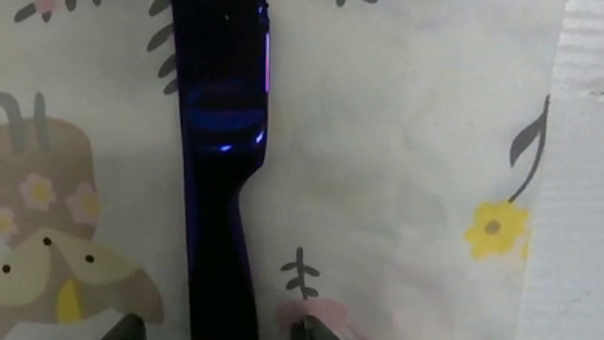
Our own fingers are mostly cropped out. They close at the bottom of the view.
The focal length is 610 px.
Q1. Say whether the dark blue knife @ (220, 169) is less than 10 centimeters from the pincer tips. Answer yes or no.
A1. Yes.

